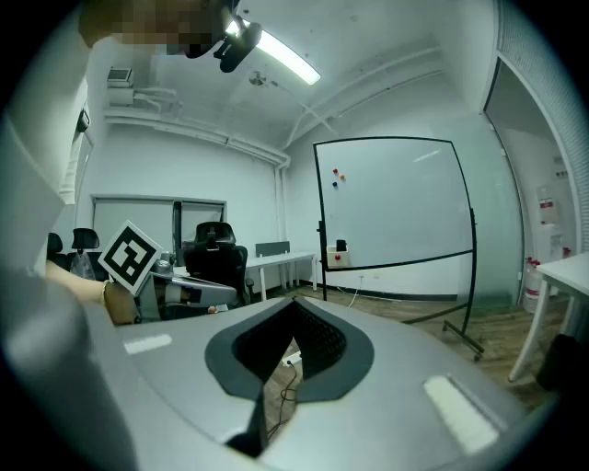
Operator: Tell me the distance between the camera and the spot at pixel (x=271, y=263).
A) 14.3 feet
B) 3.0 feet
C) 6.5 feet
Robot: C) 6.5 feet
Operator: Tell me the distance between the camera and the spot at pixel (x=212, y=194).
A) 4.7 feet
B) 10.7 feet
C) 7.1 feet
Robot: C) 7.1 feet
Operator: Tell me the distance between the camera and the spot at pixel (x=304, y=171).
A) 43.8 feet
B) 20.5 feet
C) 9.6 feet
D) 93.4 feet
Robot: C) 9.6 feet
